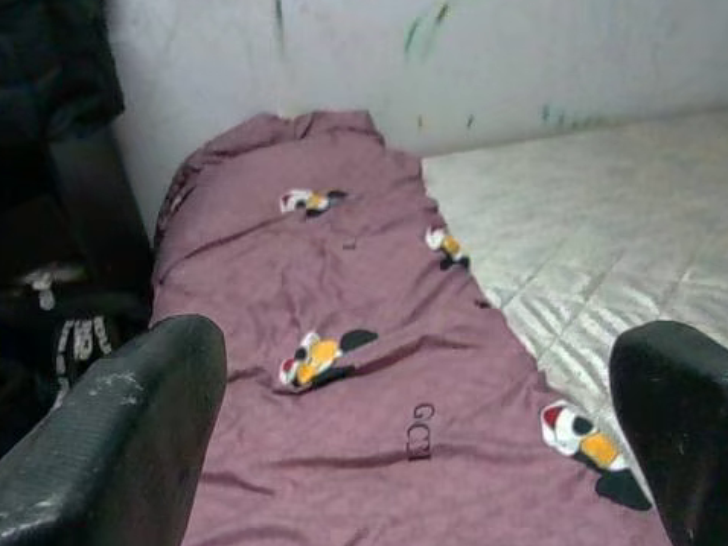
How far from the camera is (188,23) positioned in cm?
125.8

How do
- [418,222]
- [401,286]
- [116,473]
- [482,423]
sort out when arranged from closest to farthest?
1. [116,473]
2. [482,423]
3. [401,286]
4. [418,222]

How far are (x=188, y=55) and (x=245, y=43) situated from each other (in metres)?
0.118

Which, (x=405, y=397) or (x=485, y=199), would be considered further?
(x=485, y=199)

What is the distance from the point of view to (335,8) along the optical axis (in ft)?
4.237

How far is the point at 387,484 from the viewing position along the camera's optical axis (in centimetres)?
54.8

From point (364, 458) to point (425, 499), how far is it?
0.076 m

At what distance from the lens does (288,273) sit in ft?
3.051

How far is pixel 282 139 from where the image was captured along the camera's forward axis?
4.261 feet

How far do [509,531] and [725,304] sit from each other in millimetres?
469

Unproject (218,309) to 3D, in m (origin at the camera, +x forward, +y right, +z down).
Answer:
(0.870, -0.203, 0.052)

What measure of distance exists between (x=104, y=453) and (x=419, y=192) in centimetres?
110.6

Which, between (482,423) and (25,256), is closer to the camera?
(482,423)

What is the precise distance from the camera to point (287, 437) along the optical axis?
2.042 feet

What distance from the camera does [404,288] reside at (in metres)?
0.848

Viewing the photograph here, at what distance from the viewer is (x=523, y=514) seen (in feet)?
1.615

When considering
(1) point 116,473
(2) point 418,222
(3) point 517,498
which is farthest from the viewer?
(2) point 418,222

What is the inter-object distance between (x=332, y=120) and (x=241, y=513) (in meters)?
0.952

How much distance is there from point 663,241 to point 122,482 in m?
0.990

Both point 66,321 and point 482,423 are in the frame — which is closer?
point 482,423

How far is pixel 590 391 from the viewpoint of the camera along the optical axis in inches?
25.63

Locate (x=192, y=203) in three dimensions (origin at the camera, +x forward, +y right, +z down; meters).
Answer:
(1.165, -0.316, -0.128)

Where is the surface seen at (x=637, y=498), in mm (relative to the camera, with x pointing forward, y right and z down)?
(503, 230, 190)
